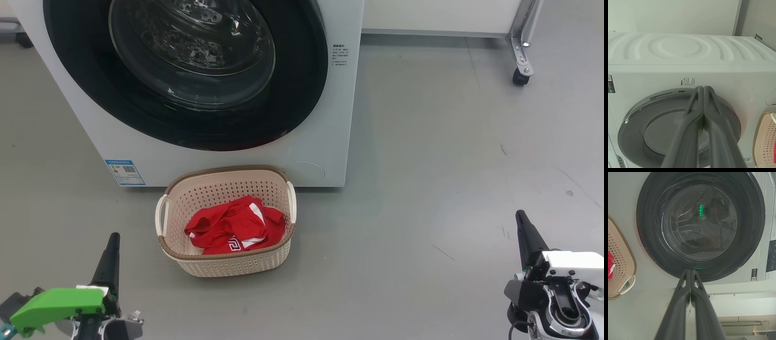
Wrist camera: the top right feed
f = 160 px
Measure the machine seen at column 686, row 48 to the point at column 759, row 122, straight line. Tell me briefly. Around 418mm, point to point.
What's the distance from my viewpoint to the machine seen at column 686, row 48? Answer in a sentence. That's 652mm.
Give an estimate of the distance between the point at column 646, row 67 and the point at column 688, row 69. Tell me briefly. Somewhere around 131mm.
